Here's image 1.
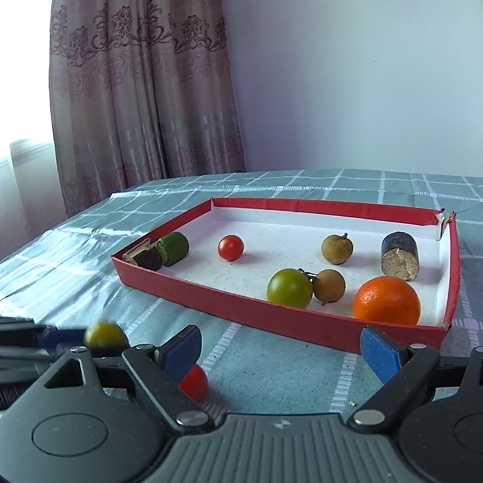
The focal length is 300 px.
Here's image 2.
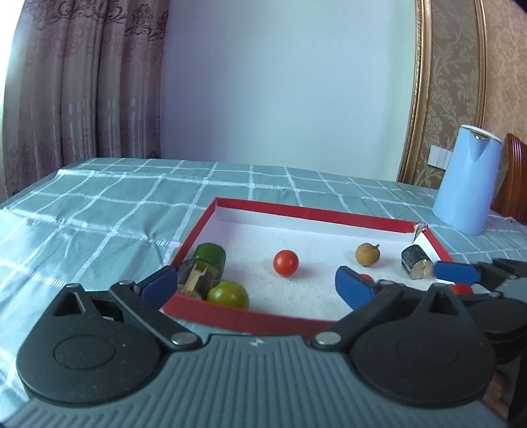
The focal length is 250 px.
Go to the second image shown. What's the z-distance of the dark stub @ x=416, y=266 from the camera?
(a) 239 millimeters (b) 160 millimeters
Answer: (a) 239 millimeters
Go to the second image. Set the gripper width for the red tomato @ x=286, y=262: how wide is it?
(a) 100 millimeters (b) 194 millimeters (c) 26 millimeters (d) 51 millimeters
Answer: (c) 26 millimeters
